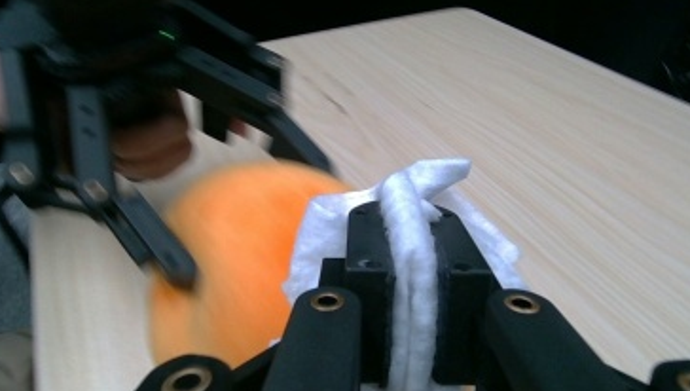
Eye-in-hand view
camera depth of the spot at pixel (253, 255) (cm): 12
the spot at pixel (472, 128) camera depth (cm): 39
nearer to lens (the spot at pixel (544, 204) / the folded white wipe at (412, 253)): folded white wipe at (412, 253)
